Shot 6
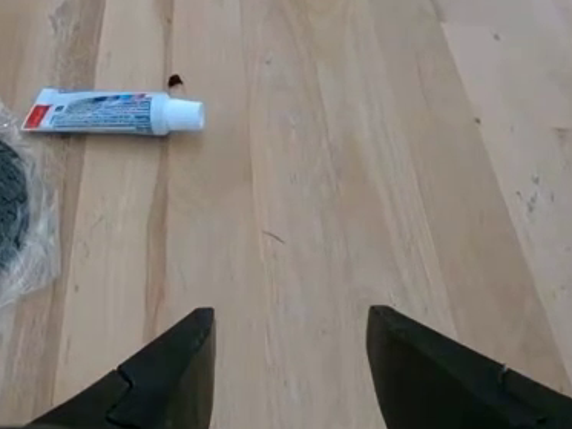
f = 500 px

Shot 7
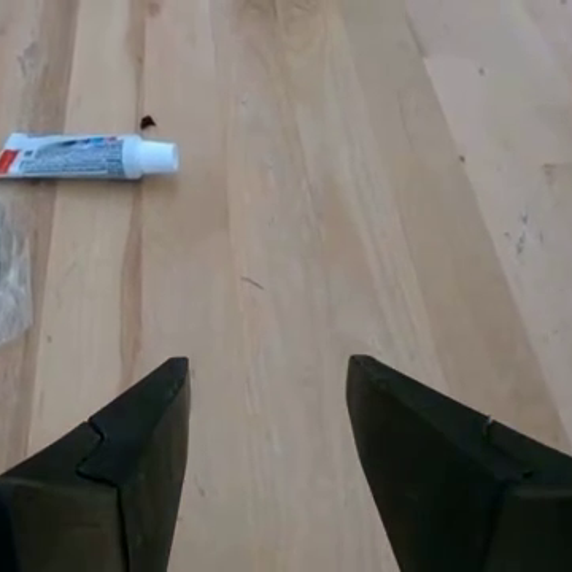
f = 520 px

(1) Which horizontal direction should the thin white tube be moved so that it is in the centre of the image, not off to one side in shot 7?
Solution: right
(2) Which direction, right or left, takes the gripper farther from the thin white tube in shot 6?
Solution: right
